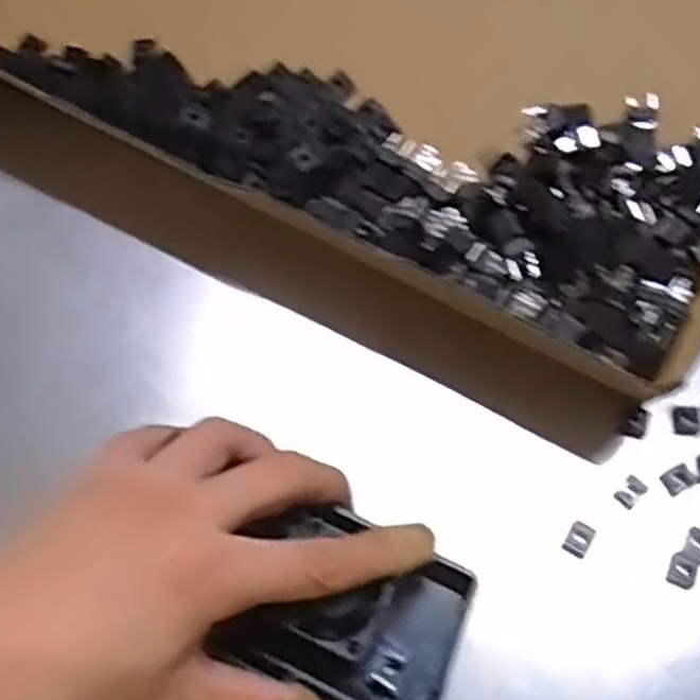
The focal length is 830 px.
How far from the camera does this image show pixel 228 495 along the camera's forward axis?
0.302 metres

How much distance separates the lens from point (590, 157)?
15.36 inches

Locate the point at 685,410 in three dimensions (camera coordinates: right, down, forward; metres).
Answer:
(0.157, 0.028, 0.382)

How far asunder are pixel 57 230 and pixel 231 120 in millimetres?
105

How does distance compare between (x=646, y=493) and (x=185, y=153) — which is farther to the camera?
(x=185, y=153)

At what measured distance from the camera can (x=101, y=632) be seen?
266 millimetres

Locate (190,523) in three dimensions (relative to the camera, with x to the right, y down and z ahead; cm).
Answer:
(-5.5, 6.0, 29.3)

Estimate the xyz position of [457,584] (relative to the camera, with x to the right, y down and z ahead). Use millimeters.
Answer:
(41, 89, 318)

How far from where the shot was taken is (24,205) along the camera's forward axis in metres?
0.432

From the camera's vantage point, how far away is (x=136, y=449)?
0.325 metres

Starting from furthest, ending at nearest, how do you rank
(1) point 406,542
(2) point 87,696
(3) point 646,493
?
(3) point 646,493 → (1) point 406,542 → (2) point 87,696

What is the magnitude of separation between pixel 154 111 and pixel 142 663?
0.924 ft

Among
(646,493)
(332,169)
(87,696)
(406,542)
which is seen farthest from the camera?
(332,169)

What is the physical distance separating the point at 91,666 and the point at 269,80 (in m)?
0.296

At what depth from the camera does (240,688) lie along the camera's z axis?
285 mm

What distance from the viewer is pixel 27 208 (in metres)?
0.432

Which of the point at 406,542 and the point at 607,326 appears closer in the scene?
the point at 406,542

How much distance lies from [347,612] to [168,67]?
0.980ft

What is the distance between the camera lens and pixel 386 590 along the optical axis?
1.013ft

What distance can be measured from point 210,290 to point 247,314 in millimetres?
23

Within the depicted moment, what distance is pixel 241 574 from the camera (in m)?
0.279

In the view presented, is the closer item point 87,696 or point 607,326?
point 87,696

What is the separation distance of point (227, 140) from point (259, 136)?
0.017 metres
